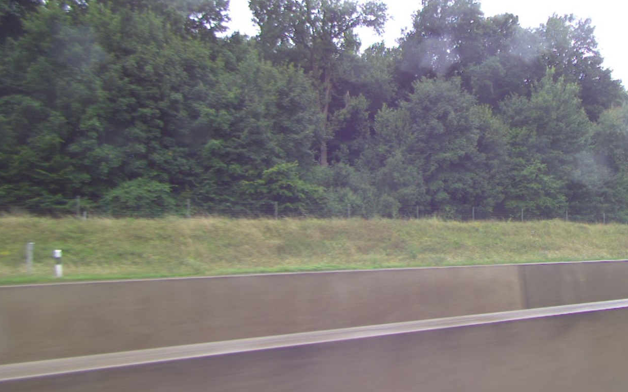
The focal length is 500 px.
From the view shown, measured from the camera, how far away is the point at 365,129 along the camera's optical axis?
58.9m

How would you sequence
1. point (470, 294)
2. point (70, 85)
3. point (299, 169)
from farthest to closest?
point (299, 169), point (70, 85), point (470, 294)

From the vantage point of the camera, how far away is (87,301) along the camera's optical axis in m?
4.65

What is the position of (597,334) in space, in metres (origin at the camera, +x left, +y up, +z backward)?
(-1.87, -0.88, -3.07)

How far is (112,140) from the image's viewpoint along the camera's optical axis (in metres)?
36.4

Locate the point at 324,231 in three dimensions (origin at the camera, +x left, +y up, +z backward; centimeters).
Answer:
(-68, -198, -2964)

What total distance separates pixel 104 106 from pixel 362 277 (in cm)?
3261

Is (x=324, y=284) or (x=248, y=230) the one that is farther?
(x=248, y=230)

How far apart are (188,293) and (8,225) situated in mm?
23230

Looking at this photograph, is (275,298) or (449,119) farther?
(449,119)

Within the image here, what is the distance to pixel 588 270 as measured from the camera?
23.3 ft

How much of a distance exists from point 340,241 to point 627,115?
45109 millimetres

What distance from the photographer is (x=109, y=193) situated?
33897mm

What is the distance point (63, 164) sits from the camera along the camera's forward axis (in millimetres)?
34344

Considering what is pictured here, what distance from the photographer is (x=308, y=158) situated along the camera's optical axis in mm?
41237

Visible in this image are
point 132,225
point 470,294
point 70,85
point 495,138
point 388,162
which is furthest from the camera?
point 495,138

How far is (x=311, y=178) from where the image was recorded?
136 feet

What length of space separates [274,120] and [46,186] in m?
16.1

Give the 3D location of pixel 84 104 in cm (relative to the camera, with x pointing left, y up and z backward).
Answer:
(1455, 564, -3521)

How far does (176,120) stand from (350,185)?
52.1 ft

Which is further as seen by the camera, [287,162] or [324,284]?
[287,162]

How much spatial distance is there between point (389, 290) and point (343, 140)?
184 ft

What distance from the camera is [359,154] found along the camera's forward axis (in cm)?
6298
